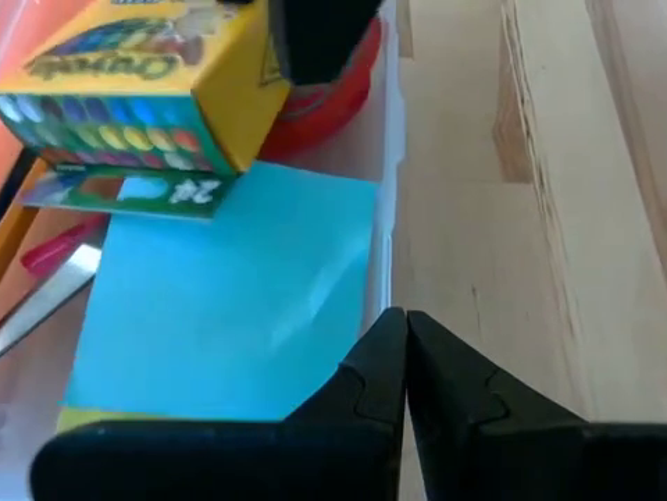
Could you check if pixel column 464, row 52 is closer to the camera than 30 centimetres?
Options: No | Yes
Answer: Yes
Could you check if pixel column 43, row 276 is closer to the camera than 20 centimetres?
Options: No | Yes
Answer: Yes
Could you check if pixel column 432, row 144 is closer to the camera than 44 centimetres?
Options: No | Yes
Answer: Yes
